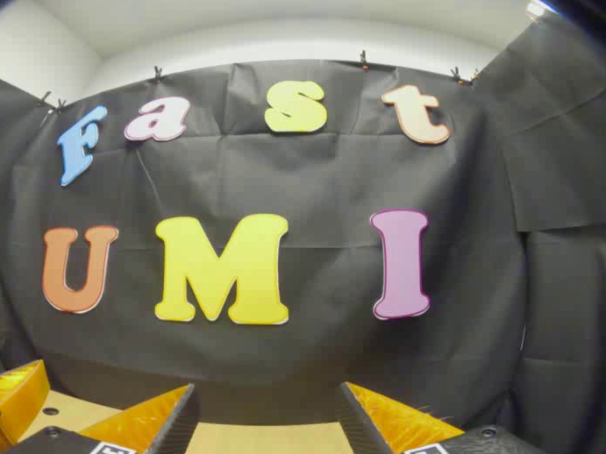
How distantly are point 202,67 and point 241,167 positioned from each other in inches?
22.53

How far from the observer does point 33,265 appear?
590 millimetres

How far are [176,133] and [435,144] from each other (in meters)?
0.812

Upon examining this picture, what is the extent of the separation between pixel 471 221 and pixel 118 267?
1.010 meters

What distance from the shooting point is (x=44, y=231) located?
0.633 m

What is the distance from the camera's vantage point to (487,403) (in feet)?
1.840

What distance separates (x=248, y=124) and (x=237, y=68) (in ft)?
1.057

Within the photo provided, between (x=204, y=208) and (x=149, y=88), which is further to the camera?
(x=149, y=88)

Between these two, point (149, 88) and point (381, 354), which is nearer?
point (381, 354)

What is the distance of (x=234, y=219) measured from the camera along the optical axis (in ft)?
2.341

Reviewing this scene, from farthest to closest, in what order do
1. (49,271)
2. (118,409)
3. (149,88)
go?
(149,88) → (49,271) → (118,409)

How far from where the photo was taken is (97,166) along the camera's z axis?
720mm

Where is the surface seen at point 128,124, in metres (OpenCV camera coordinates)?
(-0.580, -0.428, 0.775)

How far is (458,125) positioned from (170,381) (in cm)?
124.7

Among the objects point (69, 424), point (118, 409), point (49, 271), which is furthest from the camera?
point (49, 271)

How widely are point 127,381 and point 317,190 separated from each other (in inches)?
30.95

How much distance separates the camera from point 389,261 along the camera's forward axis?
67.6cm

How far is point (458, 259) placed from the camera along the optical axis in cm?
69.5

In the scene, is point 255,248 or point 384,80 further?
point 384,80

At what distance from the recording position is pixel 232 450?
1.357 feet

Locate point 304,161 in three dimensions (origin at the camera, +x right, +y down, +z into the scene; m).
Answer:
(0.008, -0.213, 0.785)

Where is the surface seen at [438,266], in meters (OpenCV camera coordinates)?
(0.367, 0.106, 0.685)

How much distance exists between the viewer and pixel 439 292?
0.668 meters
